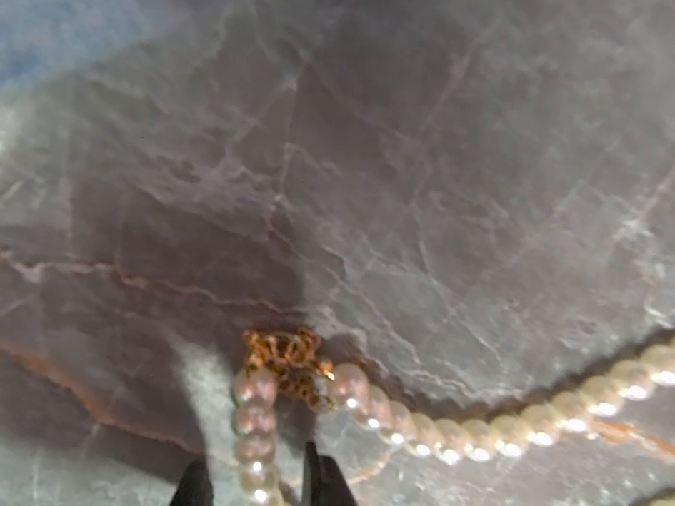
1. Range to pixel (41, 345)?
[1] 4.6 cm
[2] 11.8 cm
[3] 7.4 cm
3
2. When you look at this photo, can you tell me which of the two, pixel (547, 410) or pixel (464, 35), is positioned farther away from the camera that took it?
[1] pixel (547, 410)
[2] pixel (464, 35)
1
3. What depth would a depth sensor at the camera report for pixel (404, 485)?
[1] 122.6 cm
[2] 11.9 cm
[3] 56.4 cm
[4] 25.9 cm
2
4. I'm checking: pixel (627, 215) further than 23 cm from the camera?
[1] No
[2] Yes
1
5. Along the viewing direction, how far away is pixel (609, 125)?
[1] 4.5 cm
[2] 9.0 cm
2
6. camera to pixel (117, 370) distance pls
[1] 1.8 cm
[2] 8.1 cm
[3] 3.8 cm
2
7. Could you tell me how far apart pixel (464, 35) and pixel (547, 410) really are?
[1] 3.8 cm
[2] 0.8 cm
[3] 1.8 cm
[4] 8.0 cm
4
